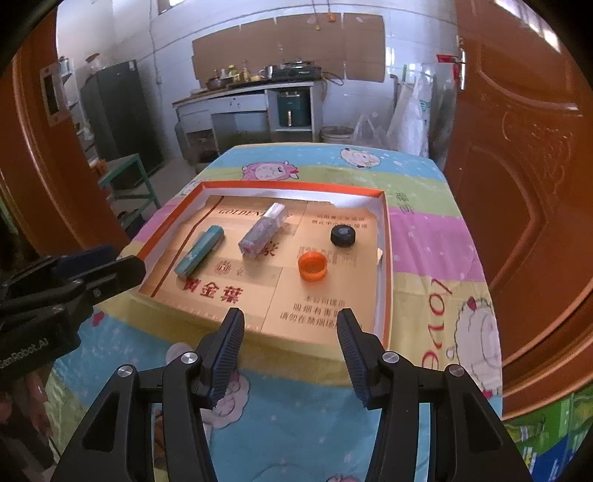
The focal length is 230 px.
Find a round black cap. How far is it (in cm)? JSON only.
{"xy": [343, 236], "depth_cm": 25.9}
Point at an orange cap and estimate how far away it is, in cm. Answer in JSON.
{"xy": [311, 263], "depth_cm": 23.7}
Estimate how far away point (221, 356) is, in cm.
8.0
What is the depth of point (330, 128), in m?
1.713
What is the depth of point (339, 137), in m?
1.545
